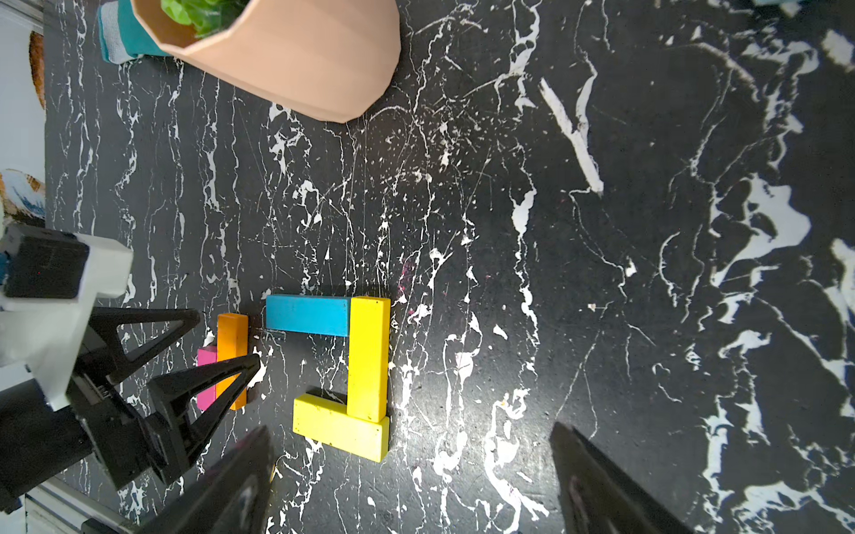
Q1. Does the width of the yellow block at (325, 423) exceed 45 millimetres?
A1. Nope

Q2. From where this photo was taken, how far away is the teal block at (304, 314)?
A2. 26.1 centimetres

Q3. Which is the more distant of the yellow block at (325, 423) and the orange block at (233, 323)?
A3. The orange block

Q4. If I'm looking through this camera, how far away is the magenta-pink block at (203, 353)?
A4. 31.3 centimetres

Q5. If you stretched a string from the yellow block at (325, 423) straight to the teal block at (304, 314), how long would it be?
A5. 8.8 centimetres

